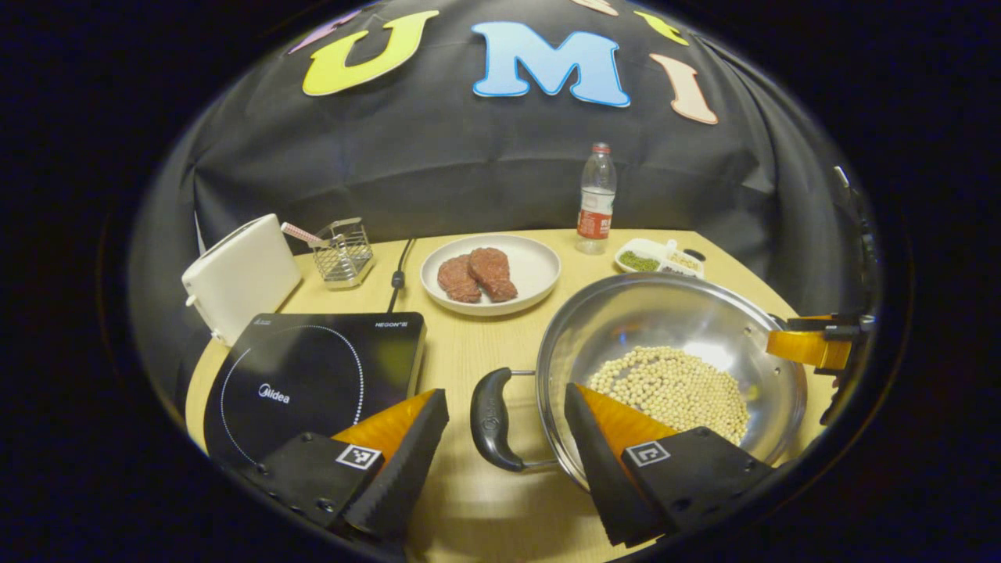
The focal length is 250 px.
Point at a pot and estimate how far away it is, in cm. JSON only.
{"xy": [637, 310], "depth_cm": 24.4}
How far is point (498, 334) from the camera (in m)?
0.301
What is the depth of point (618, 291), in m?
0.232
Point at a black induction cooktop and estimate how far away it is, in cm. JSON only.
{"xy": [317, 370], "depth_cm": 17.9}
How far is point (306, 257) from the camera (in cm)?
52.2
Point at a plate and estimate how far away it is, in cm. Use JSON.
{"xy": [533, 260], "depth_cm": 41.4}
